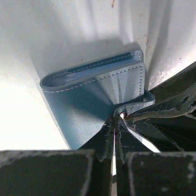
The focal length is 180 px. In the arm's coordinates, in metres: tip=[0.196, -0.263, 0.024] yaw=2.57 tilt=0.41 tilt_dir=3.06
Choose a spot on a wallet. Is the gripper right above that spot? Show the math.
Wallet: pixel (85, 102)
Where the gripper would land: (108, 107)
Gap right in the image: about -0.021 m
Gap up in the image: about 0.022 m
Image right, in the arm's axes = (cos(yaw), sin(yaw)) = (cos(2.57), sin(2.57)) = (-0.841, 0.541)
Image up, in the arm's axes = (-sin(yaw), cos(yaw)) = (-0.541, -0.841)
Move = gap right * image right + gap up * image up = -0.021 * (-0.841, 0.541) + 0.022 * (-0.541, -0.841) = (0.006, -0.030) m
New position = tip + move = (0.196, -0.263) + (0.006, -0.030) = (0.202, -0.293) m
Length of the move = sqrt(0.006^2 + (-0.030)^2) = 0.031 m
Lined up (within 0.02 m)? 0.031 >= 0.02, so no
